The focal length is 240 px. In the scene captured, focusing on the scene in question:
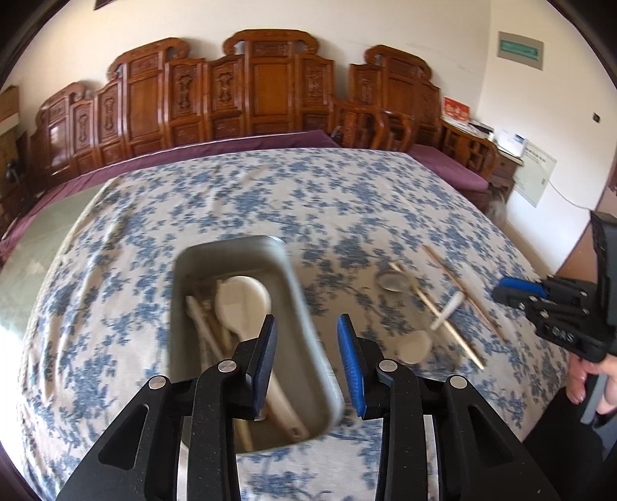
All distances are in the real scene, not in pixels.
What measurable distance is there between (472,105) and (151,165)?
2.281 meters

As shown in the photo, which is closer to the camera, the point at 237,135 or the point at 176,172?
the point at 176,172

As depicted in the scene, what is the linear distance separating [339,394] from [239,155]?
613mm

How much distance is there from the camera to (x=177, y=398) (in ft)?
0.218

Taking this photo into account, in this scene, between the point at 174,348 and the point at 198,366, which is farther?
the point at 198,366

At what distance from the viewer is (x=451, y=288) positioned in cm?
29.7

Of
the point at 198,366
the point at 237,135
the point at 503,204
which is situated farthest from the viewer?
the point at 503,204

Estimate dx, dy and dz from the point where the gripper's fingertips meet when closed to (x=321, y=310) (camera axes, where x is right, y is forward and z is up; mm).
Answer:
(15, 131, -19)

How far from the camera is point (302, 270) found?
301 millimetres

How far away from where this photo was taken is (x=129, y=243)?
12.24 inches

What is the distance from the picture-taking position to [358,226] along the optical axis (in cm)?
38.0

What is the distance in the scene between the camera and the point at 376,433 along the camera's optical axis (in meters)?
0.165

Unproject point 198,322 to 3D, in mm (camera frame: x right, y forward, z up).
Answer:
(-112, 219, -62)

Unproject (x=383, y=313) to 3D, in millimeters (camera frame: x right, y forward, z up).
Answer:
(87, 263, -59)

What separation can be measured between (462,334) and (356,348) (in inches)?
9.42

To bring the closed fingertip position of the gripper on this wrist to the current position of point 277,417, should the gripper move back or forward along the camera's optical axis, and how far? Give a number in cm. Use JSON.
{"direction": "forward", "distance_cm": 3.2}

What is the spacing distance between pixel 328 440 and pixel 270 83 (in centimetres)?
138.7

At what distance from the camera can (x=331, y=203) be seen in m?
0.423

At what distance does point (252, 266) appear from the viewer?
28.1 cm

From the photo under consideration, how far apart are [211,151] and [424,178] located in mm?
875

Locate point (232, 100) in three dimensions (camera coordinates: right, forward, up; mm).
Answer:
(-393, 978, 846)

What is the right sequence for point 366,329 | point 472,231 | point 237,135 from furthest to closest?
point 237,135 → point 472,231 → point 366,329

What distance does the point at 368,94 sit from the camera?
1.120 meters

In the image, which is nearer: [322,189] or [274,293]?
[274,293]

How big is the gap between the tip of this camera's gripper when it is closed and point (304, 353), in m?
0.106

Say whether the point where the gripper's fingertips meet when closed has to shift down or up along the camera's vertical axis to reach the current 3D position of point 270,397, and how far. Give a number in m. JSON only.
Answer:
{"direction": "down", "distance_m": 0.075}

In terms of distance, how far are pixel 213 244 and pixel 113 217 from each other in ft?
1.063
